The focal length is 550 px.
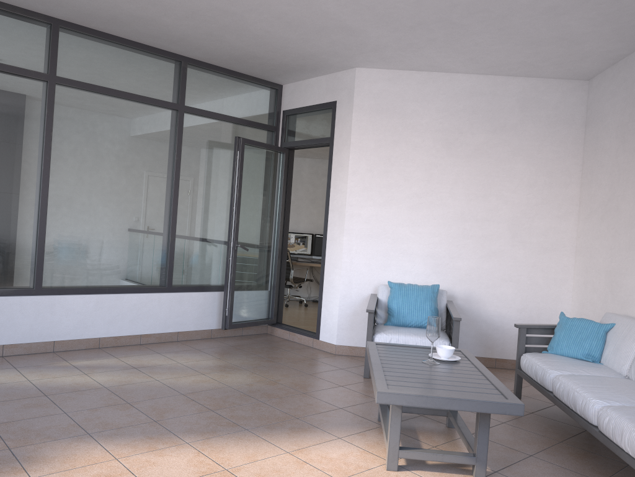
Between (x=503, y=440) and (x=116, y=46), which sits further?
(x=116, y=46)

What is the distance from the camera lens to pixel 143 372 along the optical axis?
173 inches

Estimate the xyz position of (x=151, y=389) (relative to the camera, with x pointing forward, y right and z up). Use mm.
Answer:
(3982, -1201, -1093)

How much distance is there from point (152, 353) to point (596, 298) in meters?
4.05

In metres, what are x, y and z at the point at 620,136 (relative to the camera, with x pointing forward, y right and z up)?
(4.69, 2.58, 0.86)

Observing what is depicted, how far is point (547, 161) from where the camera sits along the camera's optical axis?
5.44 meters

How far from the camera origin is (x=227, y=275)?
5744 mm

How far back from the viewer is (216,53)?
541cm

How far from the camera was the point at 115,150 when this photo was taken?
5.18 meters

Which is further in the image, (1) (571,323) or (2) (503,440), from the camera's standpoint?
(1) (571,323)

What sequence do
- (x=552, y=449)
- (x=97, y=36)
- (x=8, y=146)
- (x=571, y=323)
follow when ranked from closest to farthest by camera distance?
(x=552, y=449) < (x=571, y=323) < (x=8, y=146) < (x=97, y=36)

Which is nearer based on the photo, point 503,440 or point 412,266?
point 503,440

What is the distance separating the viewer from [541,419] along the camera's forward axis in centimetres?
395

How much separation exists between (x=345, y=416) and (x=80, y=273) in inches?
112

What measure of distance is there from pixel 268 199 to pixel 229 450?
352 centimetres

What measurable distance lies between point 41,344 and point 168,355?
3.54 ft

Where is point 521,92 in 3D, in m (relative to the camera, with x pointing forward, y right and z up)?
(5.45, 2.02, 1.44)

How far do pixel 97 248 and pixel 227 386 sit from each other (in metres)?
1.95

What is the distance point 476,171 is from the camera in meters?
5.48

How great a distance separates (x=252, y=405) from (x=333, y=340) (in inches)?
75.3

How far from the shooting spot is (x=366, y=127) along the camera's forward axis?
554 centimetres

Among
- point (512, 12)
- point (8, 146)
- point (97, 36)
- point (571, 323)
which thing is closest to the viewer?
point (512, 12)

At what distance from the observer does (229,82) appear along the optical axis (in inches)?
235
